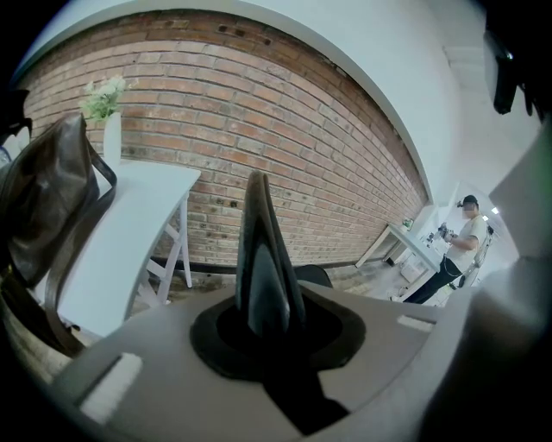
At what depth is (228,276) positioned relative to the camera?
91.5 cm

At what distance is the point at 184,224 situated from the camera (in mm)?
484

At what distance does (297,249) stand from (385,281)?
1.705m

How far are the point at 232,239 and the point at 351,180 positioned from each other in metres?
0.858

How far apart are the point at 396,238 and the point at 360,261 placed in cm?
96.1

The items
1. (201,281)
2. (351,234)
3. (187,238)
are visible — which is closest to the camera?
(187,238)

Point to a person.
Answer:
(461, 251)

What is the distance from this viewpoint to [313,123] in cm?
52.0

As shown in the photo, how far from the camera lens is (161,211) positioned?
9.26 inches

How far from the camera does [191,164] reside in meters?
0.481

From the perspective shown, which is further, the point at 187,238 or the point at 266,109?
the point at 187,238

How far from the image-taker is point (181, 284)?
712 mm

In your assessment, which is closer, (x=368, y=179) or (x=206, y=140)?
(x=206, y=140)

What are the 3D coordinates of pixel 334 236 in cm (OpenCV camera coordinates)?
(51.3, 16.3, 107.5)

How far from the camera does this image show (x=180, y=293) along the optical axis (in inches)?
26.00

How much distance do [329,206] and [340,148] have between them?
381mm

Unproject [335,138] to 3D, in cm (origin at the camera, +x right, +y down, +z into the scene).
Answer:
(31.7, -42.0, 58.6)

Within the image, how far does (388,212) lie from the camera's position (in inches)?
45.84
